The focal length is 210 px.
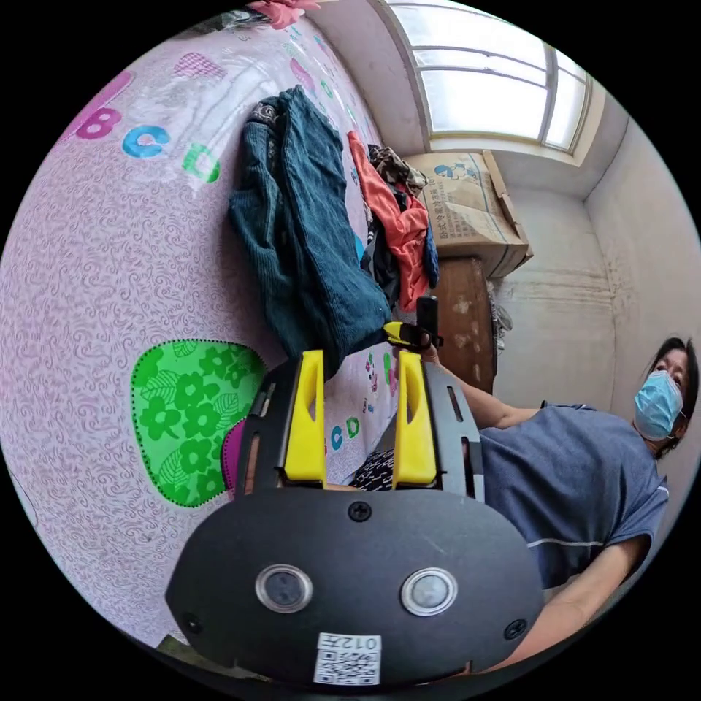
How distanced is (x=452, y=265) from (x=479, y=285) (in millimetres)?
305

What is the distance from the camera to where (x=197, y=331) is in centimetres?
16.3

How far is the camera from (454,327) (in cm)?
165.8

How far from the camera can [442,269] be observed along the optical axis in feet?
5.468

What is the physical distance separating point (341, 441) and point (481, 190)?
2.452m

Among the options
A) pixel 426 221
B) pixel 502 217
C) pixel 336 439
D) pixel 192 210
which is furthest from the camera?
pixel 502 217

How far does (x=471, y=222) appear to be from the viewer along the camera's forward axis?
1.409 meters

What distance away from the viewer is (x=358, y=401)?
0.590 m

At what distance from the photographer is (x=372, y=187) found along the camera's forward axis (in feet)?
2.365

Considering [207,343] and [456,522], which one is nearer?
[456,522]

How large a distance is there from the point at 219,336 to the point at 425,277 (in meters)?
1.156

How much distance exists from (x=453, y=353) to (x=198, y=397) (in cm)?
182.3

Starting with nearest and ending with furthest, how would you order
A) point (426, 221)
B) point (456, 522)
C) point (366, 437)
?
point (456, 522), point (366, 437), point (426, 221)

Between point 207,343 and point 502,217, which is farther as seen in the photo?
point 502,217

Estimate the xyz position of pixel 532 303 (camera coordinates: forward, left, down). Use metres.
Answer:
(1.957, -2.285, -0.670)

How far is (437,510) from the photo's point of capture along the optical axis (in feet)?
0.150

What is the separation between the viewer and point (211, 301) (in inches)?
6.96

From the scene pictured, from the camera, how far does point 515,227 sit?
1322mm

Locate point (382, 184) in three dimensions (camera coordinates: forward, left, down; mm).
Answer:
(761, -142, -805)

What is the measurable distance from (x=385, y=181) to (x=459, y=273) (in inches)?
42.36

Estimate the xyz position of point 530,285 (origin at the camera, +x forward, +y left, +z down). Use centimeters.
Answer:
(195.8, -229.1, -90.5)

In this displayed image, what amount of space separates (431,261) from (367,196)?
1.662ft

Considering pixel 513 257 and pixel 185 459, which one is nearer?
pixel 185 459
